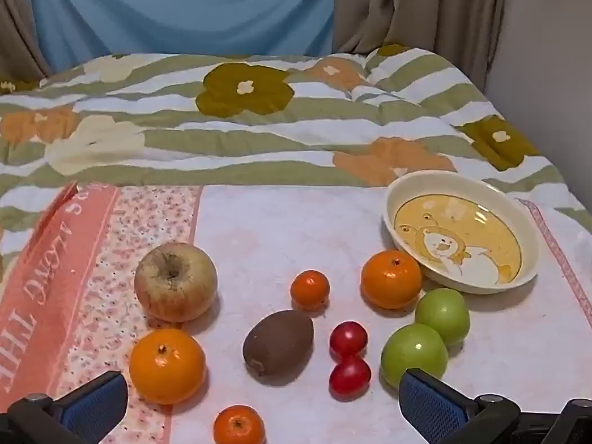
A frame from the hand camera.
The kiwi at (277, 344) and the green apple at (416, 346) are 11.1 cm apart.
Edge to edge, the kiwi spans 6.4 cm.
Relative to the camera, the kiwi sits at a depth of 33.4 cm.
